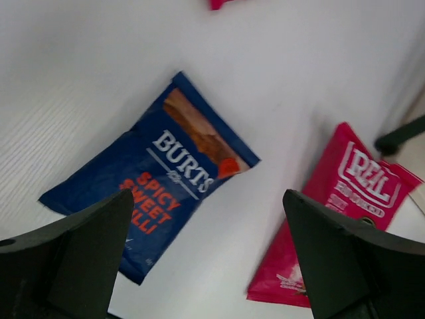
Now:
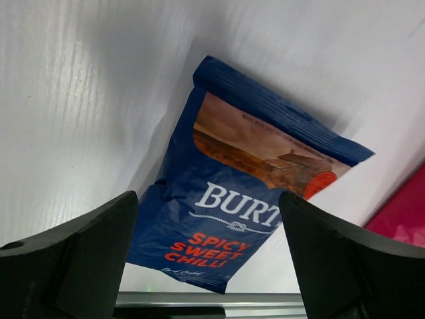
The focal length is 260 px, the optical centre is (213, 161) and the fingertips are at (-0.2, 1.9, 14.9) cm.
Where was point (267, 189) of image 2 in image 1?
[198, 152]
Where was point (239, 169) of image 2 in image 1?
[183, 130]
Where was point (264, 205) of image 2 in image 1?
[195, 163]
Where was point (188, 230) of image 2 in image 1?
[141, 164]
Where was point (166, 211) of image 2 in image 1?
[130, 140]
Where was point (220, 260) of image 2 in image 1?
[151, 222]
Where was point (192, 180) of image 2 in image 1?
[155, 125]
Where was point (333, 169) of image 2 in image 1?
[237, 160]
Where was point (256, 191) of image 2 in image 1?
[191, 150]
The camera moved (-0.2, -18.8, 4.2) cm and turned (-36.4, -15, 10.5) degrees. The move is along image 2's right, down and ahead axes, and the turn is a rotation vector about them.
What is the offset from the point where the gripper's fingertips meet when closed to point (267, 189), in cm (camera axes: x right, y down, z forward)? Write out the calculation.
In image 1: (198, 152)
Lens distortion: small
Corrected for the turn = (198, 152) rotated by (36.4, 15, -10.5) degrees = (254, -51)
Shift in y = -51 - 189 = -240 px
Pixels from centre = -51 - 161 = -212 px
Depth = (focal length * move down - pixels from centre * move ahead) / shift = (260 * (-18.8) - (-212) * 4.2) / (-240) = (-4888 - (-890.4)) / (-240) = -3997.6 / (-240) = 16.7 cm
Right of the camera = (x - centre x) * depth / focal length = (267 - 213) * 16.7 / 260 = 3.5 cm
Down from the camera = (y - centre y) * depth / focal length = (189 - 161) * 16.7 / 260 = 1.8 cm
From the fingertips = (right, down, depth) - fingertips = (3.5, 1.8, 16.7) - (-0.2, 1.9, 14.9) = (3.7, -0.1, 1.8) cm
Between the fingers? maybe
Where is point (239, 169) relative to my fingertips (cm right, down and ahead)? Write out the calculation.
In image 1: (183, 130)
Lens distortion: small
Corrected for the turn = (183, 130) rotated by (36.4, 15, -10.5) degrees = (229, -81)
Shift in y = -81 - 169 = -250 px
Pixels from centre = -81 - 161 = -242 px
Depth = (focal length * move down - pixels from centre * move ahead) / shift = (260 * (-18.8) - (-242) * 4.2) / (-250) = (-4888 - (-1016.4)) / (-250) = -3871.6 / (-250) = 15.5 cm
Right of the camera = (x - centre x) * depth / focal length = (239 - 213) * 15.5 / 260 = 1.6 cm
Down from the camera = (y - centre y) * depth / focal length = (169 - 161) * 15.5 / 260 = 0.5 cm
From the fingertips = (right, down, depth) - fingertips = (1.6, 0.5, 15.5) - (-0.2, 1.9, 14.9) = (1.8, -1.4, 0.6) cm
Between the fingers? no
